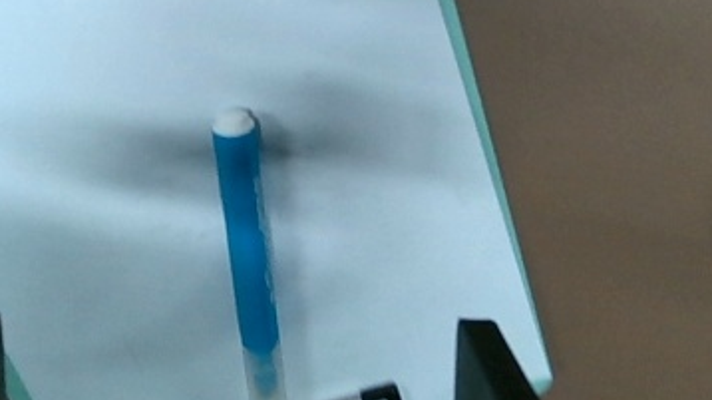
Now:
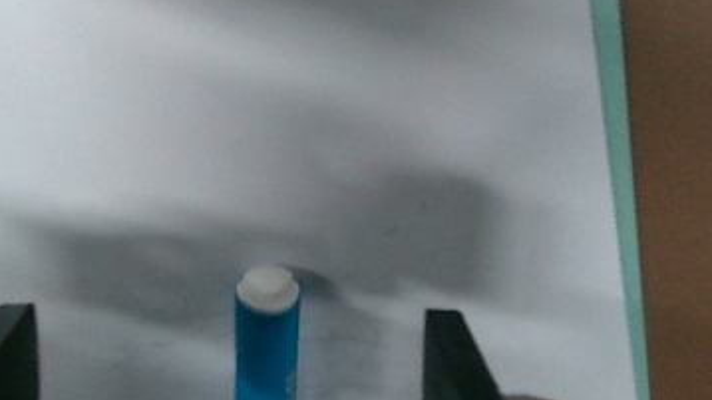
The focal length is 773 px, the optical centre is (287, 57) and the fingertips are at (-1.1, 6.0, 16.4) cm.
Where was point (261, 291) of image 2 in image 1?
[228, 124]
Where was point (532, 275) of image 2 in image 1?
[418, 136]
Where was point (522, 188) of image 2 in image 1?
[399, 71]
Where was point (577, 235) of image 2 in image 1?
[442, 104]
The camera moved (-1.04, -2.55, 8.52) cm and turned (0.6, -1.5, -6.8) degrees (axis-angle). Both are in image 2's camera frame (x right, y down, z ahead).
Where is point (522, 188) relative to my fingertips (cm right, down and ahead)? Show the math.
Match in image 1: (399, 71)
Lens distortion: small
With the camera's turn undone = (399, 71) rotated by (-0.6, 1.5, 6.8) degrees = (417, 94)
Parallax in x = 417 - 522 = -105 px
Pixels from centre = 417 - 287 = 130 px
Depth = (focal length · move right - pixels from centre · move ahead) / parallax = (773 · (-1.04) - 130 · 8.52) / (-105) = (-803.92 - 1107.6) / (-105) = -1911.52 / (-105) = 18.2 cm
Right of the camera = (x - centre x) · depth / focal length = (522 - 287) · 18.2 / 773 = 5.5 cm
Down from the camera = (y - centre y) · depth / focal length = (188 - 57) · 18.2 / 773 = 3.1 cm
Offset = (right, down, depth) - fingertips = (5.5, 3.1, 18.2) - (-1.1, 6.0, 16.4) = (6.6, -2.9, 1.8) cm
Between the fingers? no
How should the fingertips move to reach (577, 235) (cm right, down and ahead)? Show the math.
Match in image 1: (442, 104)
Lens distortion: small
With the camera's turn undone = (442, 104) rotated by (-0.6, 1.5, 6.8) degrees = (456, 132)
Parallax in x = 456 - 577 = -121 px
Pixels from centre = 456 - 287 = 169 px
Depth = (focal length · move right - pixels from centre · move ahead) / parallax = (773 · (-1.04) - 169 · 8.52) / (-121) = (-803.92 - 1439.88) / (-121) = -2243.8 / (-121) = 18.5 cm
Right of the camera = (x - centre x) · depth / focal length = (577 - 287) · 18.5 / 773 = 6.9 cm
Down from the camera = (y - centre y) · depth / focal length = (235 - 57) · 18.5 / 773 = 4.3 cm
Offset = (right, down, depth) - fingertips = (6.9, 4.3, 18.5) - (-1.1, 6.0, 16.4) = (8.0, -1.7, 2.1) cm
Between the fingers? no
